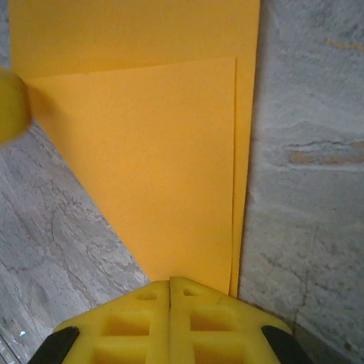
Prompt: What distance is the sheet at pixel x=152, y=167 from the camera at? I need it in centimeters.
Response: 8.4

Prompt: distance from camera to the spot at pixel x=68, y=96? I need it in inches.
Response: 4.1

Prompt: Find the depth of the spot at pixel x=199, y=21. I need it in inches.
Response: 2.6

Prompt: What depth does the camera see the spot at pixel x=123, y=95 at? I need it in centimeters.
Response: 8.5

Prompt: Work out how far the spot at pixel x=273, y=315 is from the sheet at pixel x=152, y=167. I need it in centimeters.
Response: 5.0

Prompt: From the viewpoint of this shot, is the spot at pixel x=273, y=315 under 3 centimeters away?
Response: No.

